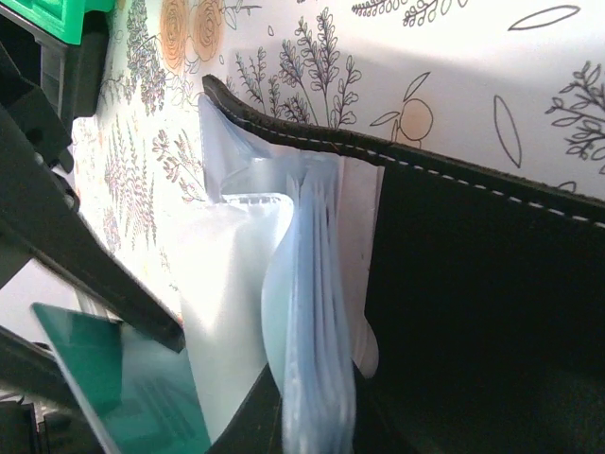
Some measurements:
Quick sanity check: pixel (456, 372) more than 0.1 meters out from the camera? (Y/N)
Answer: N
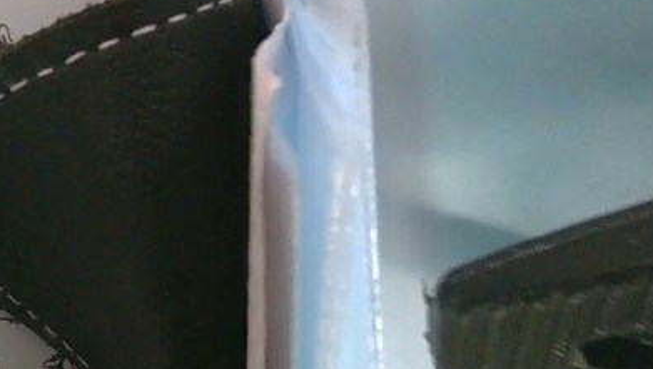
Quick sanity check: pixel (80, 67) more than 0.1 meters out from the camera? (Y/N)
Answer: N
